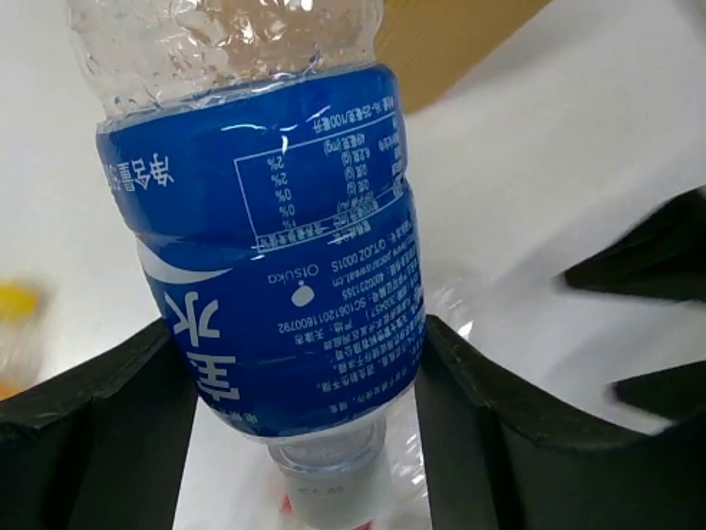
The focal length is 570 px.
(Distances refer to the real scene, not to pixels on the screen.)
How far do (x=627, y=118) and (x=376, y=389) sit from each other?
0.542 meters

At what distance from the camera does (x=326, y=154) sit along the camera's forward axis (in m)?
0.090

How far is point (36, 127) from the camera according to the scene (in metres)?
0.396

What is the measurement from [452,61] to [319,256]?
0.325 metres

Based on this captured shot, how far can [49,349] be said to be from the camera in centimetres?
37.3

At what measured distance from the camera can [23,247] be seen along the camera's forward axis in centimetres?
37.9

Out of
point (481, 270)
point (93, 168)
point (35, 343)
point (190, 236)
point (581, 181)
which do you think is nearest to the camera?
point (190, 236)

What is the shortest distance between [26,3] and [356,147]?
440 millimetres

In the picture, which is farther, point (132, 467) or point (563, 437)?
point (132, 467)

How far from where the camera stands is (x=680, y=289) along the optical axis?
10.40 inches

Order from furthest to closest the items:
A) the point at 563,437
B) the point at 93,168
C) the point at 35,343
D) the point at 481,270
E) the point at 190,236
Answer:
the point at 481,270 > the point at 93,168 > the point at 35,343 > the point at 190,236 > the point at 563,437

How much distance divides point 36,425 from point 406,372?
7.0cm

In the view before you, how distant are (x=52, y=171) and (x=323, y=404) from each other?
368mm

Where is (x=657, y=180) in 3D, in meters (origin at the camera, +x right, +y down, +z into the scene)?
(0.294, -0.082, 0.551)

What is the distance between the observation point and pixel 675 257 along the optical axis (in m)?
0.275

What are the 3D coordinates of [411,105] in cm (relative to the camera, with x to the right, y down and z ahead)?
(4.7, -12.9, 45.5)

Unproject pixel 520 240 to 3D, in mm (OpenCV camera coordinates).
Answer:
(145, -21, 494)

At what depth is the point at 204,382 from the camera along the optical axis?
0.364ft

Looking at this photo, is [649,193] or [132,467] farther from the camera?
[649,193]

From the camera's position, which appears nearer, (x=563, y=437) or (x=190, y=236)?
(x=563, y=437)

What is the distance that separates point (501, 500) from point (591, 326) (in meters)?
0.468

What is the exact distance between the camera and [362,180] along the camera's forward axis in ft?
0.313

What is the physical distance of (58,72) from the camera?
0.407 meters
